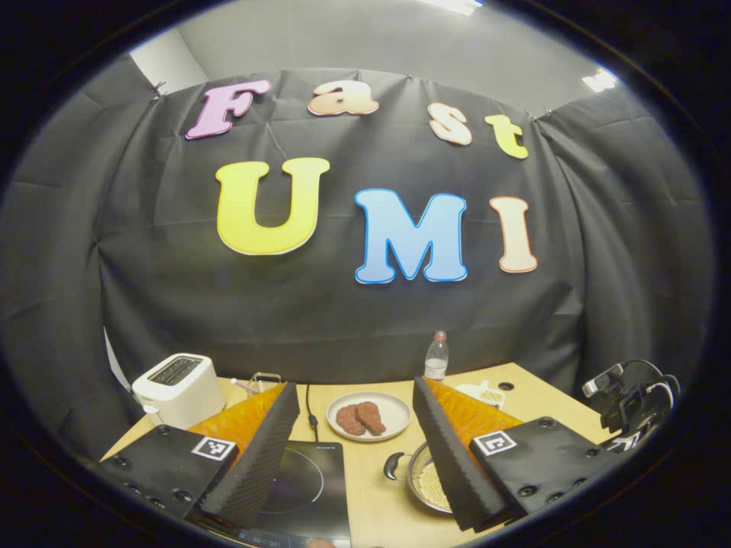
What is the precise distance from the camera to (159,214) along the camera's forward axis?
52.8cm

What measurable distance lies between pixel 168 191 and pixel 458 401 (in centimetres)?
86.2

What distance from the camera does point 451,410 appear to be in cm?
9.7

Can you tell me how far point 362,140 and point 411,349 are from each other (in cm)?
72.3

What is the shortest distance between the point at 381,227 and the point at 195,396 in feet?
2.119

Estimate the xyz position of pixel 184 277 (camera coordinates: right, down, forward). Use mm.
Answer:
(-522, 9, 564)

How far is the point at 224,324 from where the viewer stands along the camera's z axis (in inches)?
23.68

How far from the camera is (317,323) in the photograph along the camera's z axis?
2.113 feet

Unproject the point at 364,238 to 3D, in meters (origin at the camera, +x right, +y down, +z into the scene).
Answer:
(-0.002, -0.105, 0.629)

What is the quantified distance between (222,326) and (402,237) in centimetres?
58.5

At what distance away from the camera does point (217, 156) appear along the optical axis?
1.802ft

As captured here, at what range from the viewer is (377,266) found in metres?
0.648

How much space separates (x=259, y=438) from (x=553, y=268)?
39.63 inches

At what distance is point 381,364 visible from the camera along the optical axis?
687mm

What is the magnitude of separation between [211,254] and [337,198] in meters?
0.392

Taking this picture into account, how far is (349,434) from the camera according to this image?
42.3 cm

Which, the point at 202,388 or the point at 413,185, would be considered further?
the point at 413,185

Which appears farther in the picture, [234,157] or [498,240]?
[498,240]

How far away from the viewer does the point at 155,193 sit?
1.695 ft

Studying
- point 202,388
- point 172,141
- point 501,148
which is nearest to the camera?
point 202,388

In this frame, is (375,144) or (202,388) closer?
(202,388)

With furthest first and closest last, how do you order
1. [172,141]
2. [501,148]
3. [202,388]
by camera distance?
[501,148]
[172,141]
[202,388]

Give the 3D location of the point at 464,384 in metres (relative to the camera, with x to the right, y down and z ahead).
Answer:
(0.285, 0.348, 0.577)
